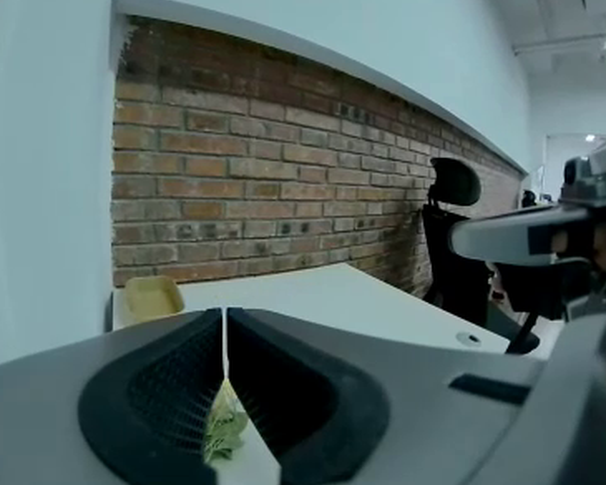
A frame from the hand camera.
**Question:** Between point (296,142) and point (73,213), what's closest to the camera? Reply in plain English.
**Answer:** Point (73,213) is nearer the lens.

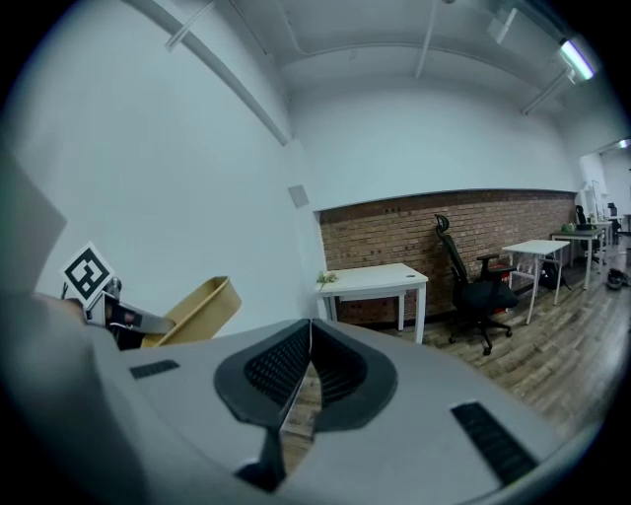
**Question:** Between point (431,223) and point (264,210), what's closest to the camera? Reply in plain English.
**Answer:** Point (264,210) is nearer the lens.

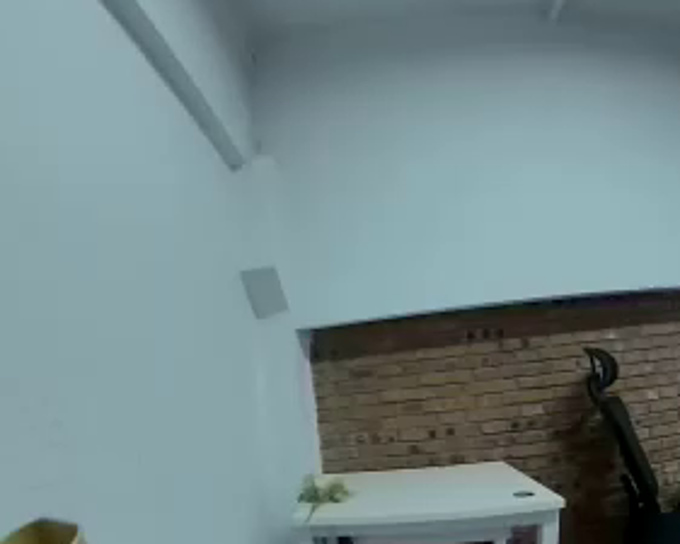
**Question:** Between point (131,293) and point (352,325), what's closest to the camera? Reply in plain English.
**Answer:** Point (131,293) is nearer the lens.

